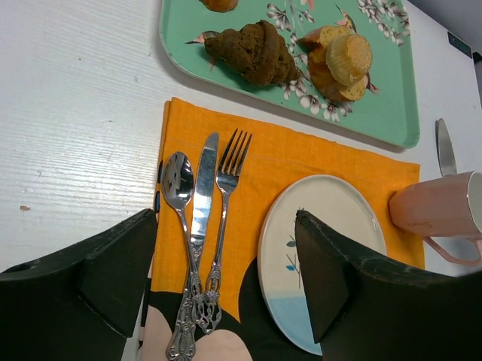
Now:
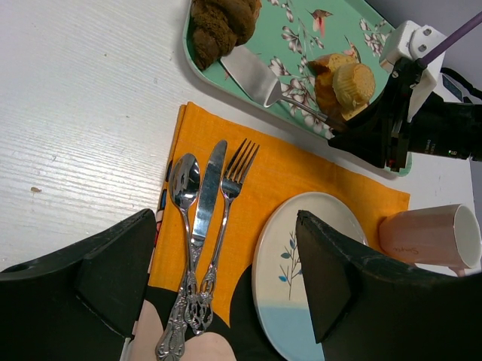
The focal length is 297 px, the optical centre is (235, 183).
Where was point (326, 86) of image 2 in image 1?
[319, 64]
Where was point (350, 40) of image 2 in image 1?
[342, 8]
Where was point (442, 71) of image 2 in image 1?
[446, 27]
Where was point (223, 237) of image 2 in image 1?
[224, 233]
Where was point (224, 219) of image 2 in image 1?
[223, 214]
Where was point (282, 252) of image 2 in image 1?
[288, 241]
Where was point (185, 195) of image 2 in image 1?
[179, 195]
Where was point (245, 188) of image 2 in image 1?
[243, 179]
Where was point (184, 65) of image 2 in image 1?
[165, 60]
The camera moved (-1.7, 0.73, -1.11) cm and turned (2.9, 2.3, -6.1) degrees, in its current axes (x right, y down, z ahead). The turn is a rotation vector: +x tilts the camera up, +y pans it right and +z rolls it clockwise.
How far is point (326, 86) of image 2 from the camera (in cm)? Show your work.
In image 1: (319, 64)
Lens distortion: small
With the camera's turn undone = (319, 64) rotated by (-2.9, -2.3, 6.1) degrees = (316, 91)
Disparity in x = 316 - 326 = -10 px
Pixels from centre = 316 - 235 = 81 px
Depth = (focal length * move right - pixels from centre * move ahead) / disparity = (297 * (-1.7) - 81 * (-1.11)) / (-10) = (-504.9 - (-89.91)) / (-10) = -414.99 / (-10) = 41.5 cm
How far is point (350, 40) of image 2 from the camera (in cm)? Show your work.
In image 1: (342, 8)
Lens distortion: small
With the camera's turn undone = (342, 8) rotated by (-2.9, -2.3, 6.1) degrees = (342, 41)
Disparity in x = 342 - 350 = -8 px, too small to triangulate
Estimated depth: about 51.1 cm
